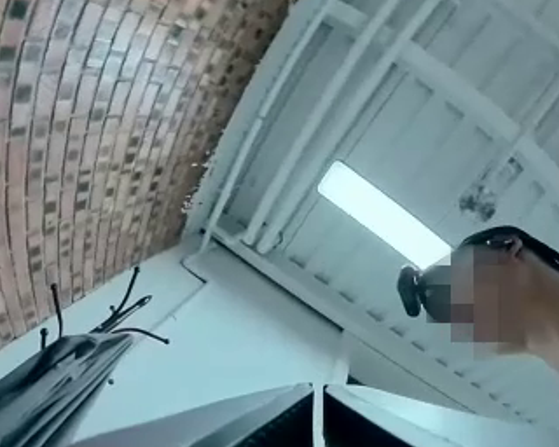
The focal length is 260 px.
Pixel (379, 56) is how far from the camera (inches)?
49.6 inches
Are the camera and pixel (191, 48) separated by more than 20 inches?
yep
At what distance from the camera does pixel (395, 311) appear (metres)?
1.783 metres
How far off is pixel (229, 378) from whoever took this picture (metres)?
1.139 metres
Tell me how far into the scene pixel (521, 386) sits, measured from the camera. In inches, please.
59.5 inches
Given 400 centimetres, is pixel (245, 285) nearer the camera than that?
yep
